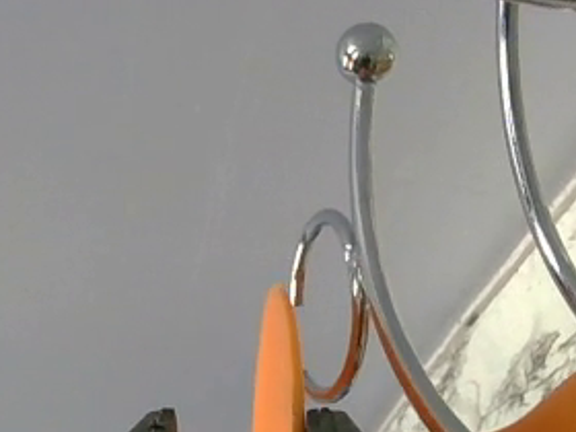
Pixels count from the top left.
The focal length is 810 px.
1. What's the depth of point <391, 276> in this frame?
66.5 centimetres
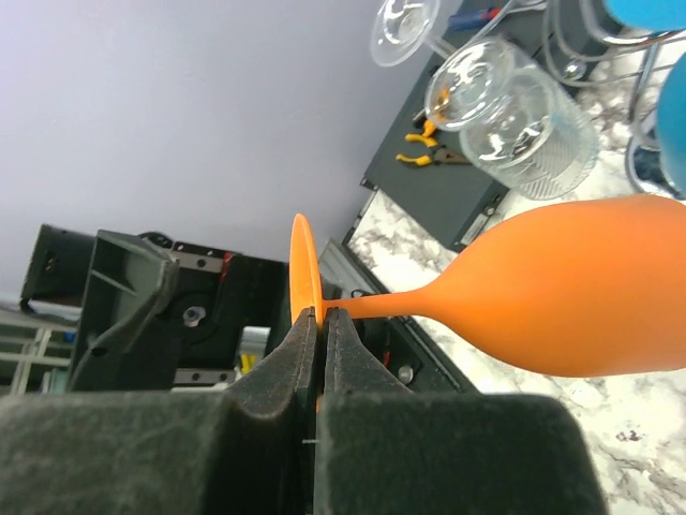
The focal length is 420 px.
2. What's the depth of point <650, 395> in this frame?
41.7 centimetres
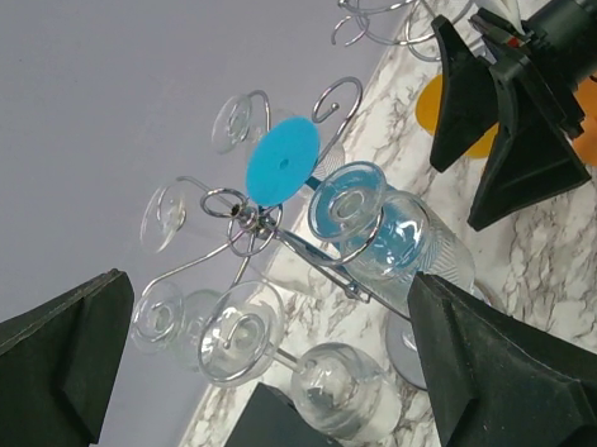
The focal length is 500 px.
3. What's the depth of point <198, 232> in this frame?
75.8 centimetres
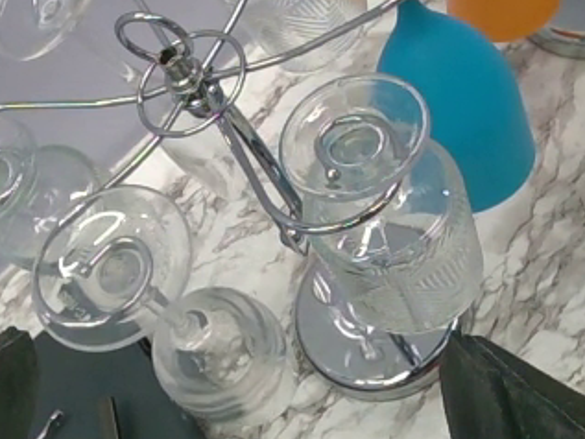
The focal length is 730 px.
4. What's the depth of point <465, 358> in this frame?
13.8 centimetres
